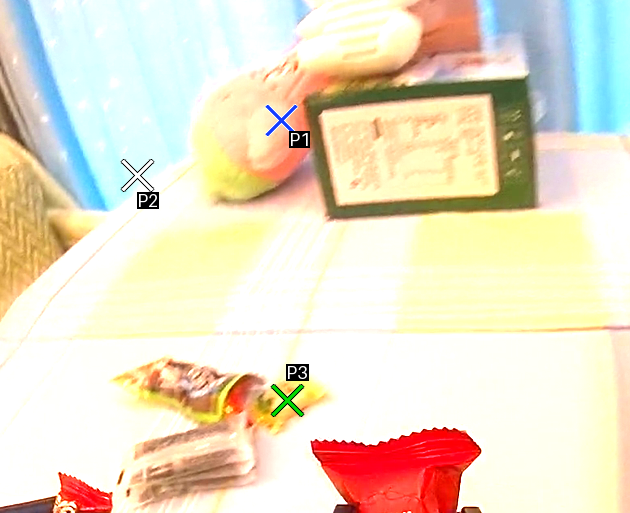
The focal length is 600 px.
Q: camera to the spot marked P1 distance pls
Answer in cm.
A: 62.2
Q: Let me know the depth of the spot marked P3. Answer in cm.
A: 36.9
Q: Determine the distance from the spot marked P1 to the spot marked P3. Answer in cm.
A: 34.2
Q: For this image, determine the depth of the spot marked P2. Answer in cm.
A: 140.1
